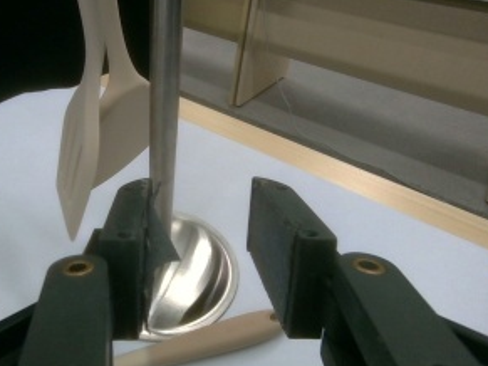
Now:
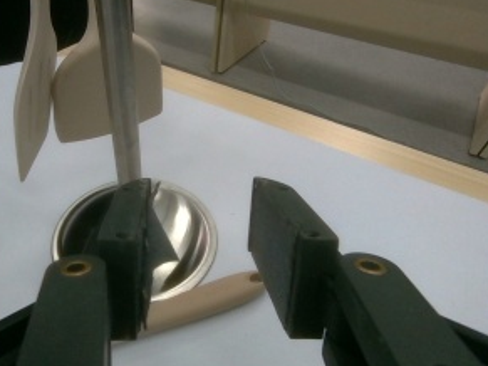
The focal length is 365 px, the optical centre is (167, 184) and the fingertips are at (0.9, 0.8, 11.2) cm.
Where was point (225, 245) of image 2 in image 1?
[246, 282]
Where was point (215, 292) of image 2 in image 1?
[234, 329]
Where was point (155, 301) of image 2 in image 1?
[172, 333]
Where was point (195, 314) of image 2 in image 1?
[214, 349]
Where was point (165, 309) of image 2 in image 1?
[183, 342]
